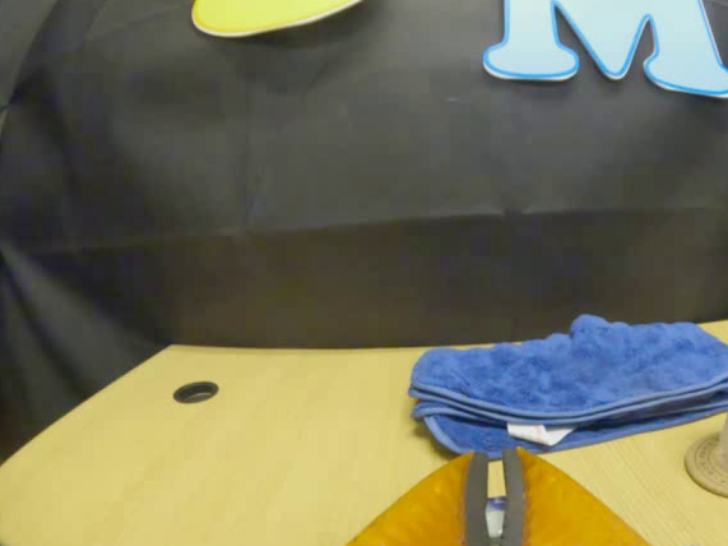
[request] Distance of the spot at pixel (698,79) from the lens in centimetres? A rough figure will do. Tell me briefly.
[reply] I'd say 35 centimeters.
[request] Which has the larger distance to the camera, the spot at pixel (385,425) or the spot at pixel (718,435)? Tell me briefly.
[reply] The spot at pixel (385,425), by depth.
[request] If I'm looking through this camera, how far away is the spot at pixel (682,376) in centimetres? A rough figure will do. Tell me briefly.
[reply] 27 centimeters, roughly.
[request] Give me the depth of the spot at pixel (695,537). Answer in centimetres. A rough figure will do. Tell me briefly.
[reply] The camera is 13 centimeters from the spot at pixel (695,537).
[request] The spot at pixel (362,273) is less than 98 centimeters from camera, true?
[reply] Yes
